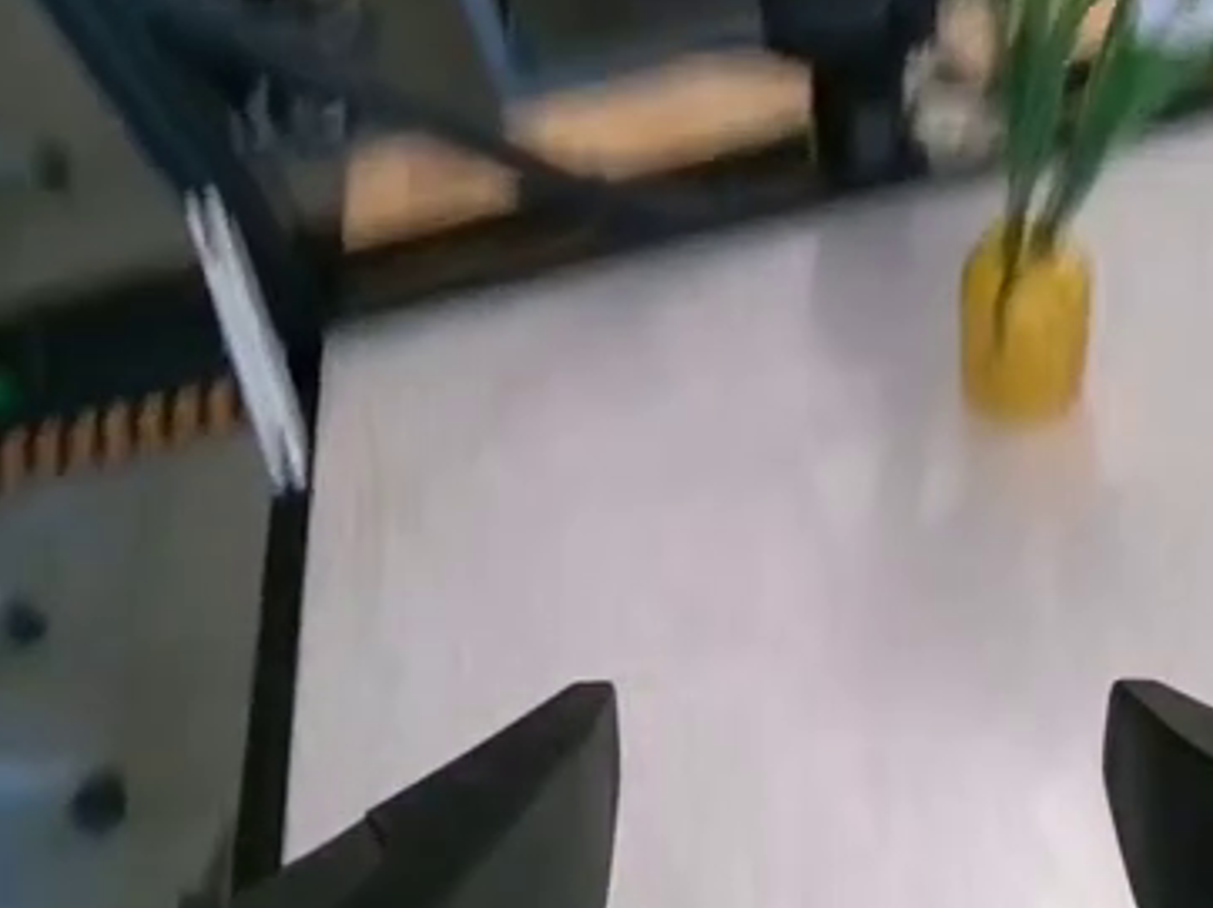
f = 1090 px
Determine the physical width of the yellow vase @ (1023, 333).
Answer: Looks like 5.7 centimeters.
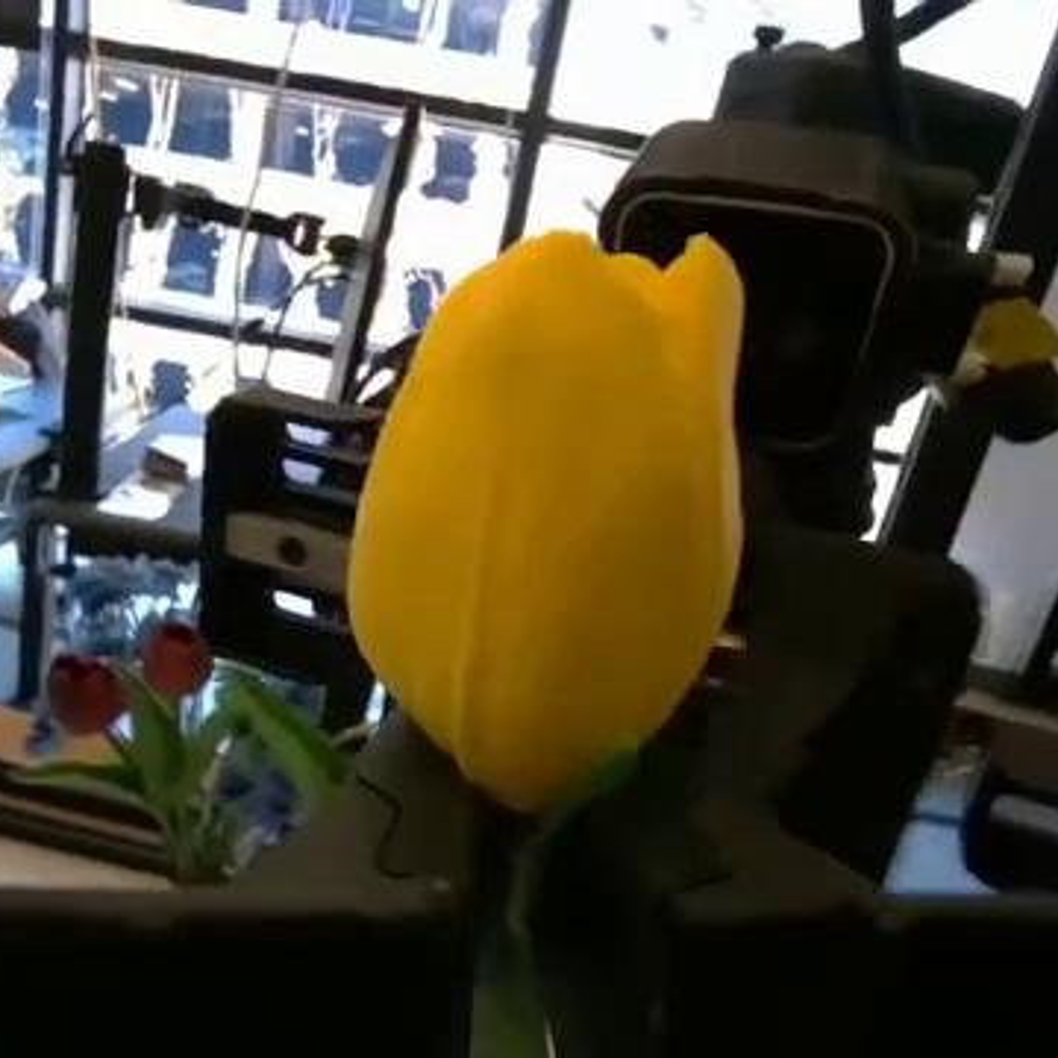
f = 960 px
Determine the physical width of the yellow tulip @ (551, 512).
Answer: Looks like 3.3 centimeters.
